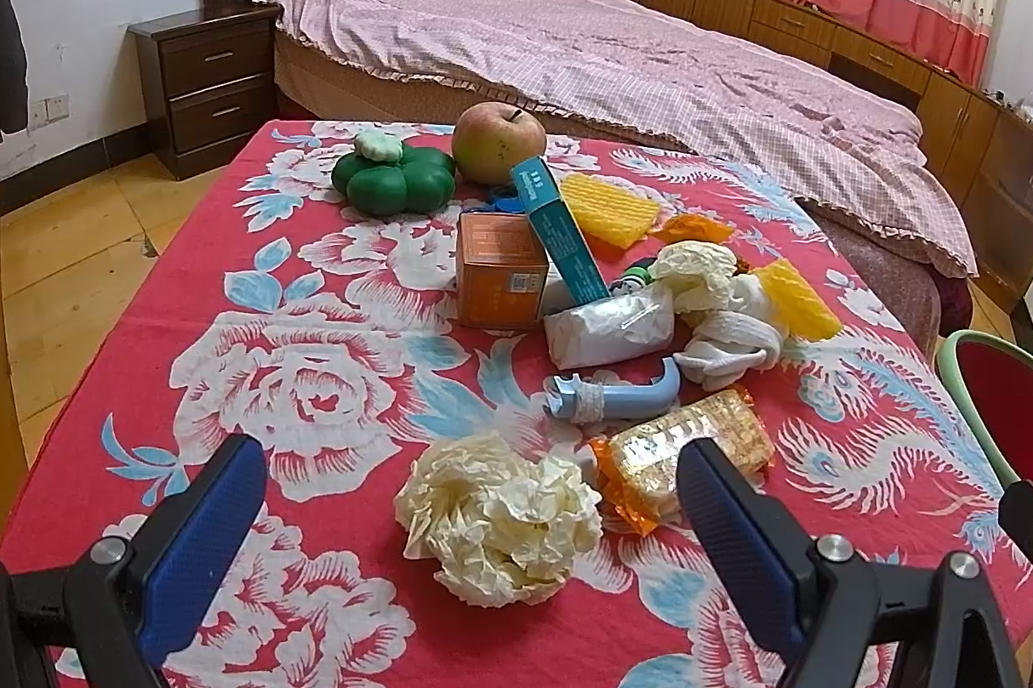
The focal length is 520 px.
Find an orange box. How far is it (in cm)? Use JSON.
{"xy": [502, 258], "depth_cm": 26.4}
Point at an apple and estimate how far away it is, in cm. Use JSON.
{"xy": [497, 135], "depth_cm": 37.9}
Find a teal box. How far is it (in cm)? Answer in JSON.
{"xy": [545, 204], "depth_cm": 24.2}
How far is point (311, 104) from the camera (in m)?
1.453
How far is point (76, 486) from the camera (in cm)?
17.5
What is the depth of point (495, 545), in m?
0.153
